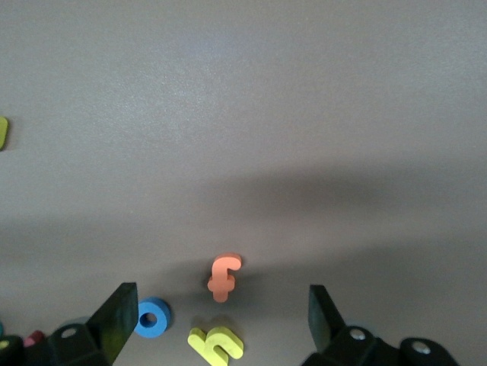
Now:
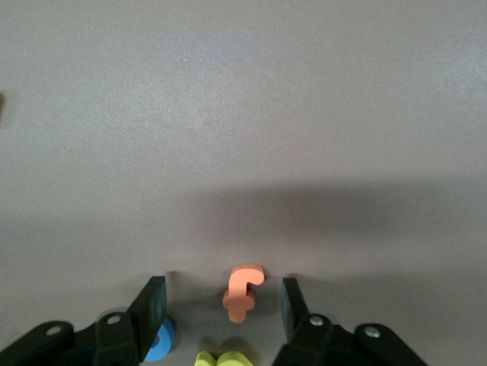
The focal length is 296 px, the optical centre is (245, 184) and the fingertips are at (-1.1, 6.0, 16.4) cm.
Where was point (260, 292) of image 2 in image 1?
[239, 275]
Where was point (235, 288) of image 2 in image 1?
[217, 274]
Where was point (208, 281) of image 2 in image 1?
[195, 268]
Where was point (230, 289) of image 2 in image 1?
[213, 275]
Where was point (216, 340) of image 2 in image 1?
[205, 317]
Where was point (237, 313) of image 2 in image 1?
[220, 294]
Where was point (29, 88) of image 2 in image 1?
[32, 113]
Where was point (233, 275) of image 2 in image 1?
[215, 263]
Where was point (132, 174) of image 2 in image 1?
[126, 182]
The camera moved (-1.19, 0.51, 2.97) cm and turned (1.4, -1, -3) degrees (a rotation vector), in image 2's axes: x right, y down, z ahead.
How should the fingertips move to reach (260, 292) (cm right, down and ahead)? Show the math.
Match in image 1: (239, 275)
Lens distortion: small
Without the rotation = (239, 275) rotated by (-1.4, 1, 3) degrees = (239, 283)
Parallax in x = 239 - 260 = -21 px
Pixels from centre = 239 - 245 = -6 px
Depth = (focal length × move right - pixels from centre × move ahead) / parallax = (296 × (-1.19) - (-6) × 2.97) / (-21) = (-352.24 - (-17.82)) / (-21) = -334.42 / (-21) = 15.9 cm
Right of the camera = (x - centre x) × depth / focal length = (260 - 245) × 15.9 / 296 = 0.8 cm
Down from the camera = (y - centre y) × depth / focal length = (292 - 184) × 15.9 / 296 = 5.8 cm
Offset = (right, down, depth) - fingertips = (0.8, 5.8, 15.9) - (-1.1, 6.0, 16.4) = (1.9, -0.2, -0.5) cm
Between the fingers? yes
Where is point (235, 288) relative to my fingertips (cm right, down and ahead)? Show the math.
Match in image 1: (217, 274)
Lens distortion: small
Without the rotation = (217, 274) rotated by (-1.4, 1, 3) degrees = (217, 280)
Parallax in x = 217 - 235 = -18 px
Pixels from centre = 217 - 245 = -28 px
Depth = (focal length × move right - pixels from centre × move ahead) / parallax = (296 × (-1.19) - (-28) × 2.97) / (-18) = (-352.24 - (-83.16)) / (-18) = -269.08 / (-18) = 14.9 cm
Right of the camera = (x - centre x) × depth / focal length = (235 - 245) × 14.9 / 296 = -0.5 cm
Down from the camera = (y - centre y) × depth / focal length = (288 - 184) × 14.9 / 296 = 5.2 cm
Offset = (right, down, depth) - fingertips = (-0.5, 5.2, 14.9) - (-1.1, 6.0, 16.4) = (0.6, -0.8, -1.5) cm
Between the fingers? yes
